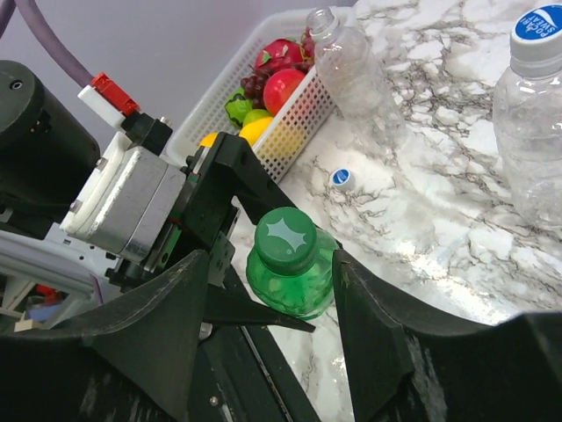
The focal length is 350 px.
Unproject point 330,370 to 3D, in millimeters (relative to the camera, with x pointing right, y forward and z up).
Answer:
(53, 382, -175)

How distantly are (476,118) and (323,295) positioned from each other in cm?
35.1

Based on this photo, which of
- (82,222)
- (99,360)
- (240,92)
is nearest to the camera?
(99,360)

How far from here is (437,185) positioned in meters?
0.41

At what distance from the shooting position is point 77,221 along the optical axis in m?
0.13

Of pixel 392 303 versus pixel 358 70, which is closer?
pixel 392 303

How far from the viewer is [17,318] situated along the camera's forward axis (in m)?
2.13

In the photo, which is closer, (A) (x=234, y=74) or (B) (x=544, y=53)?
(B) (x=544, y=53)

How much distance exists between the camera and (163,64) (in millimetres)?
647

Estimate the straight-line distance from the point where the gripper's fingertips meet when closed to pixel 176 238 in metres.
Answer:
0.07

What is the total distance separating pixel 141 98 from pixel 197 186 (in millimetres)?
555

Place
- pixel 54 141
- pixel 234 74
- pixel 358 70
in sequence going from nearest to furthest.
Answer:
pixel 54 141 → pixel 358 70 → pixel 234 74

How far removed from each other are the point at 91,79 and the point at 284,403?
0.39 m

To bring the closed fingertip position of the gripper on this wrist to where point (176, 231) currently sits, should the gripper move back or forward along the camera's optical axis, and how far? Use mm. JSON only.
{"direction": "forward", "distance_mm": 44}

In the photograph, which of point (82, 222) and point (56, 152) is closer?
point (82, 222)

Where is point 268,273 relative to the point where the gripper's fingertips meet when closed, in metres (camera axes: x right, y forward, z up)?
(-0.002, 0.041, -0.014)

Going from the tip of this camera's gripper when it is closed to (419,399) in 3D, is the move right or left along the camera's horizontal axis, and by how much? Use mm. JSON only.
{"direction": "right", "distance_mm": 30}

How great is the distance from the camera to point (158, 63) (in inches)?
25.28

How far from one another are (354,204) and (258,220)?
0.24 metres

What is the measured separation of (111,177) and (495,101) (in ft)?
0.83

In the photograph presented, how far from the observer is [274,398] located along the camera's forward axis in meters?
0.41

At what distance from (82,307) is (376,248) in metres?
0.69

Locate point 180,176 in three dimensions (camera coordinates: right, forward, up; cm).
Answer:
(-4.3, 14.4, 1.5)

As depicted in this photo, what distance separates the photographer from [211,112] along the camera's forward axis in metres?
0.68

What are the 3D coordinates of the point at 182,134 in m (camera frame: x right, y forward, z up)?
(-0.196, 0.669, 0.151)

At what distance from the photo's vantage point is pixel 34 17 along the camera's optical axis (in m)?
0.14

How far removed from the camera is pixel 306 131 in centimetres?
56.2
